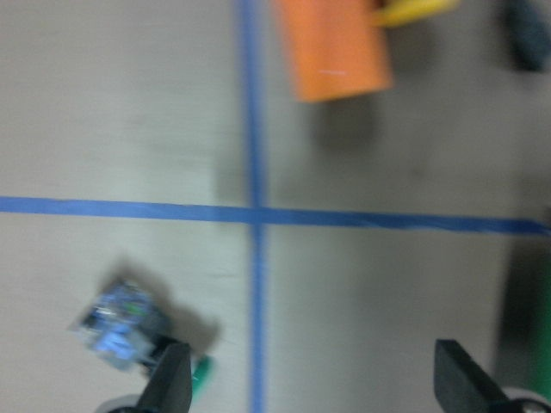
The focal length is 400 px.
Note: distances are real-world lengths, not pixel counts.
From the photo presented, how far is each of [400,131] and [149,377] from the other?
22.3 cm

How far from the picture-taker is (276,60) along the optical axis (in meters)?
0.218

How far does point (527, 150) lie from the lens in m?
0.231

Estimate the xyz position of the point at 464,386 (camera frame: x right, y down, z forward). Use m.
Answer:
(0.056, 0.055, 0.121)

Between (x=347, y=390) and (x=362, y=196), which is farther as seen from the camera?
(x=347, y=390)

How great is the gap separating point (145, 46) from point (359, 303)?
7.76 inches

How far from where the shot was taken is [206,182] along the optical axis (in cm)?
23.5

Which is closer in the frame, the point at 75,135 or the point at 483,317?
the point at 75,135

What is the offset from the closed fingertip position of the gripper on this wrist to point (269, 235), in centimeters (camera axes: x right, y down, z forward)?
(-1.8, -4.0, 8.2)

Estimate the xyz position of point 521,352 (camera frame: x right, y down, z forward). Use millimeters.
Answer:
(159, 96, 260)

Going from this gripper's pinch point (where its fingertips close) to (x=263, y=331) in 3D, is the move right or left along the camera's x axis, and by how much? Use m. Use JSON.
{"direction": "left", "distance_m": 0.022}

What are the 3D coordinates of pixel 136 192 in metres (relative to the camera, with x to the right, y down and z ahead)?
(-0.085, -0.008, 0.236)

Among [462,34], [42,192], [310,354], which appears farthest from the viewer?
[310,354]

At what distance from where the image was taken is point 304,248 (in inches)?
9.62

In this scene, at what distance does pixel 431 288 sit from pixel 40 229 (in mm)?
244

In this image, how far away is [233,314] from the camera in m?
0.254

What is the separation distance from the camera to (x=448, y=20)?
21.3 cm

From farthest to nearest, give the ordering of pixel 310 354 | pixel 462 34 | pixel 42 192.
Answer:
pixel 310 354
pixel 42 192
pixel 462 34

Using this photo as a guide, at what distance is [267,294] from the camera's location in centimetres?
25.1

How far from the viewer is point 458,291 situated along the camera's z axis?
0.251 meters

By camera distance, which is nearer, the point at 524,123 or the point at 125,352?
the point at 524,123

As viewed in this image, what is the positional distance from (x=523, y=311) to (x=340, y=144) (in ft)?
0.526

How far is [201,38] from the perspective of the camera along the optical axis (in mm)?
216

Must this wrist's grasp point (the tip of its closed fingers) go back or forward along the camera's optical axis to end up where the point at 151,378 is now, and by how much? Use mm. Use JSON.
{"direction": "back", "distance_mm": 39}

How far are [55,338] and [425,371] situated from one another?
0.244 meters

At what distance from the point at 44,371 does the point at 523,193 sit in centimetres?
32.5

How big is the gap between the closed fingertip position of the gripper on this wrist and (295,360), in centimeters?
11.1
